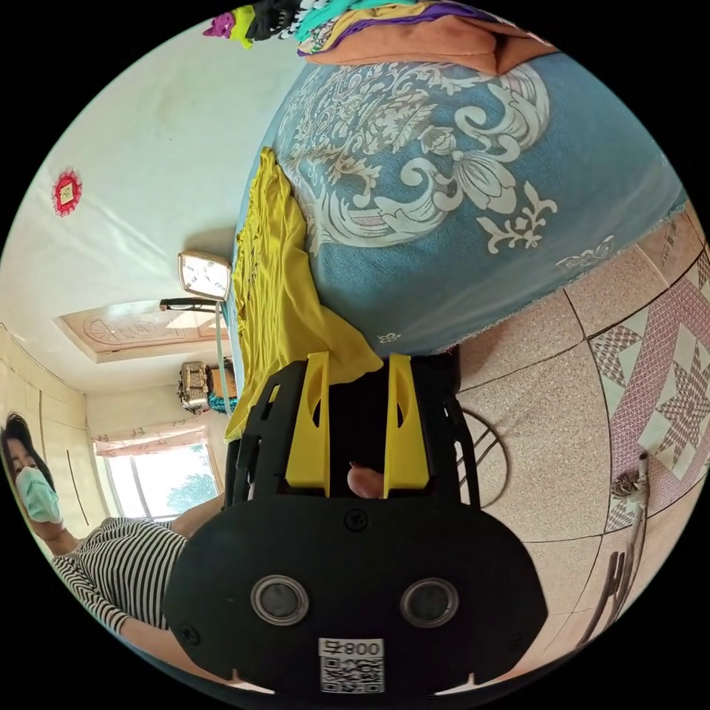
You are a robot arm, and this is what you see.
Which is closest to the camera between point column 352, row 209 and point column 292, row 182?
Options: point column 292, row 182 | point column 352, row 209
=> point column 352, row 209
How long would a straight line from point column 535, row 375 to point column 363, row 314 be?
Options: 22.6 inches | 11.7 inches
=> 22.6 inches
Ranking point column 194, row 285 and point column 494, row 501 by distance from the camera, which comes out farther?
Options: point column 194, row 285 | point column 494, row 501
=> point column 194, row 285
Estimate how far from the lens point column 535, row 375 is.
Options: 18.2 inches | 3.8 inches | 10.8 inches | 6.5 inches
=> 18.2 inches
